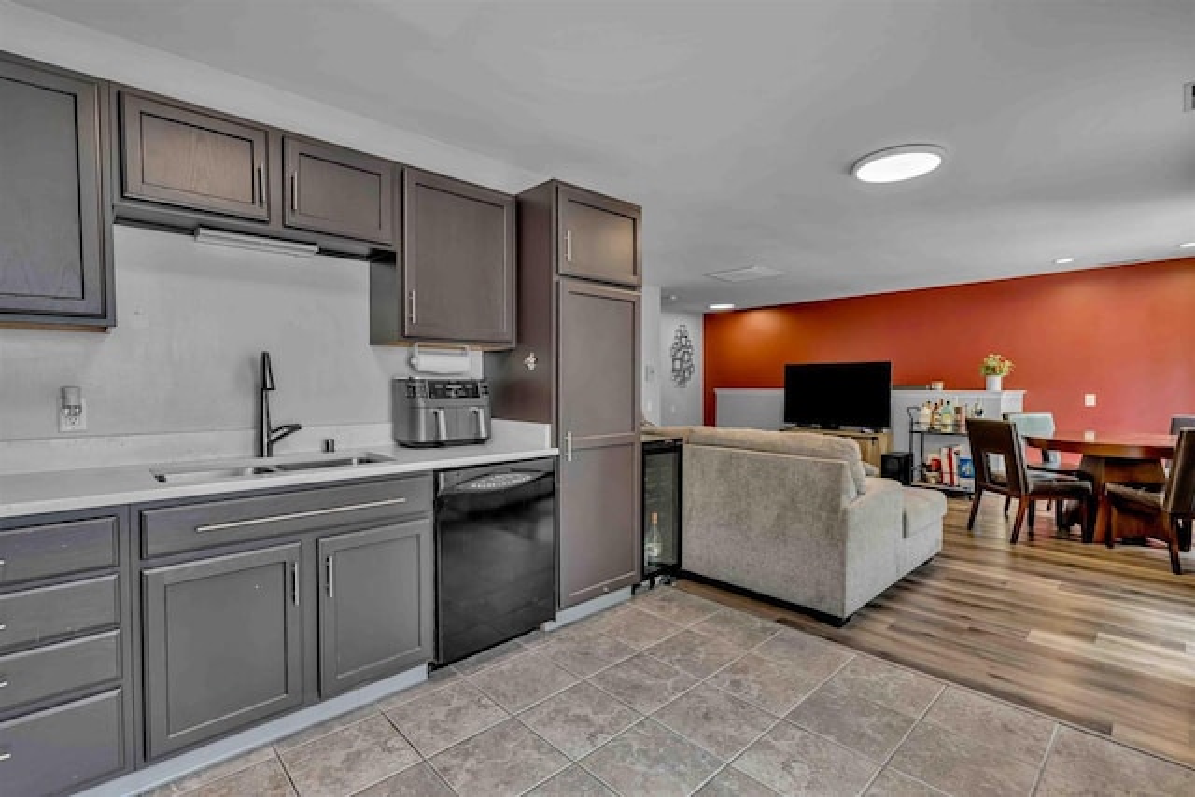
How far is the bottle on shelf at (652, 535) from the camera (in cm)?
338.7
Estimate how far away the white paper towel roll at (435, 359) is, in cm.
289.5
